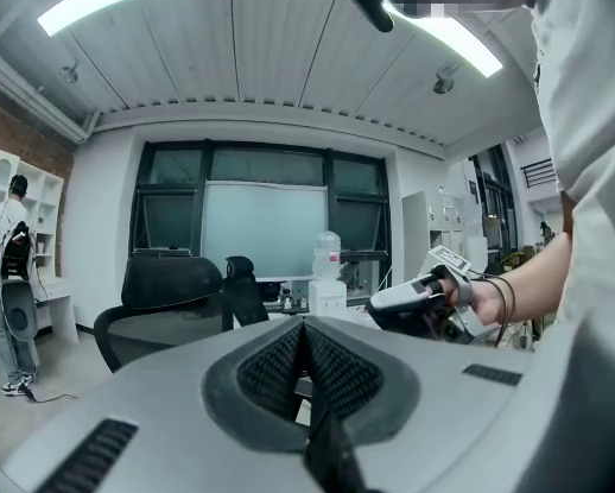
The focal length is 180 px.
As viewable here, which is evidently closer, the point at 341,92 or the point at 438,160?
the point at 341,92

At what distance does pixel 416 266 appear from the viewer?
209.1cm

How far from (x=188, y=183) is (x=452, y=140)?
4.144 metres

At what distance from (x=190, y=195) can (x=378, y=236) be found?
9.037 ft

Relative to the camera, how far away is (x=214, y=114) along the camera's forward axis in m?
1.639

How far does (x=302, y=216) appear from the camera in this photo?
2353 mm

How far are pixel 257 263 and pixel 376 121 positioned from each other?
254.8 centimetres

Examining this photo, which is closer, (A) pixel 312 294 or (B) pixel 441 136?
(A) pixel 312 294

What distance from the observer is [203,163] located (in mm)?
1947

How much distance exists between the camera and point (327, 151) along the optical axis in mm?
2396

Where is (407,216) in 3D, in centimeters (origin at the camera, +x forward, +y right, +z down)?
(221.3, 133.6, -37.3)

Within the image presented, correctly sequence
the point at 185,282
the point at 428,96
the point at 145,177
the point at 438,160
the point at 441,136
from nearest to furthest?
the point at 185,282, the point at 428,96, the point at 145,177, the point at 441,136, the point at 438,160

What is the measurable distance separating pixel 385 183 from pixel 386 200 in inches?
10.83

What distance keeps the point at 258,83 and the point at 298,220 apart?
170.2cm

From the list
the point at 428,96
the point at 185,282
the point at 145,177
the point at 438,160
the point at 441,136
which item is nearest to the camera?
the point at 185,282

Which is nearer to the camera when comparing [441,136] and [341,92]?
[341,92]

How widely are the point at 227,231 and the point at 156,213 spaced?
105.4cm

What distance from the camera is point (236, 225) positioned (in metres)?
2.143

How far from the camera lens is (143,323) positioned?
0.406 m

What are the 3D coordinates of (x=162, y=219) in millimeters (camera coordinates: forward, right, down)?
(1942, -1923, -327)

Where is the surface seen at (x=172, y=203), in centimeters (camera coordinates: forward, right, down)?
(194.1, -175.5, -53.0)

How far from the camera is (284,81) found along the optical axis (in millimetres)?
1426

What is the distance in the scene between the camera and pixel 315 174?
2.476 meters
